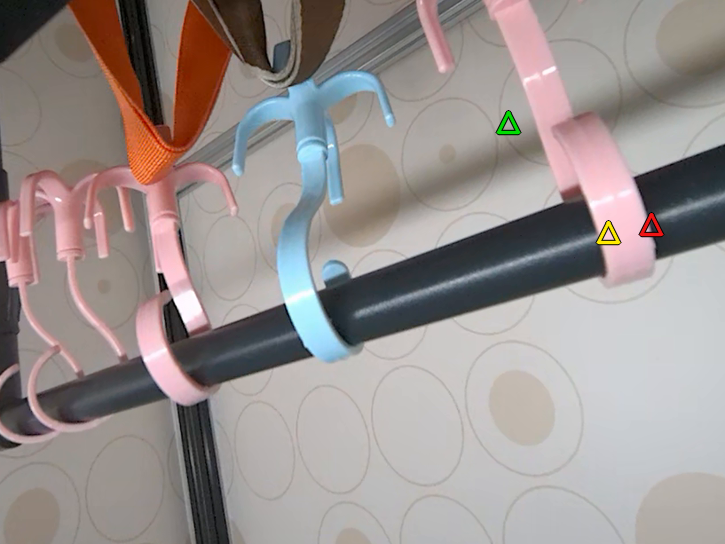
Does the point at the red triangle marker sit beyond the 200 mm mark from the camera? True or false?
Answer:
false
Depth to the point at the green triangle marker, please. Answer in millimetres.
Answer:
545 mm
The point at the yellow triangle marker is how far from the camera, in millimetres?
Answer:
133 mm
